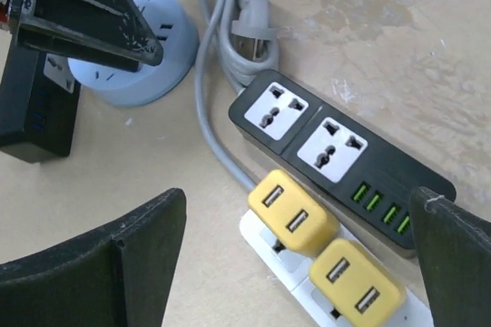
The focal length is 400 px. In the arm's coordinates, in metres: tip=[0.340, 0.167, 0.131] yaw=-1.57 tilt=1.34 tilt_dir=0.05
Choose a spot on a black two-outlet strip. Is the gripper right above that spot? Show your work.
Black two-outlet strip: pixel (386, 174)
Spot straight below the gripper: (317, 223)
Offset right in the image ≈ 0.035 m
Offset up in the image ≈ 0.040 m
Image right, in the arm's axes = (cos(yaw), sin(yaw)) = (cos(-1.57), sin(-1.57)) = (0.001, -1.000)
Image up, in the arm's axes = (-sin(yaw), cos(yaw)) = (1.000, 0.001)
Move = offset right × image right + offset up × image up = 0.035 × (0.001, -1.000) + 0.040 × (1.000, 0.001) = (0.040, -0.035) m
Target = tip + move = (0.340, 0.167) + (0.040, -0.035) = (0.380, 0.132) m
Distance to move = √(0.040² + (-0.035)²) = 0.053 m
Lined up (within 0.02 m)? 0.053 ≥ 0.02, so no
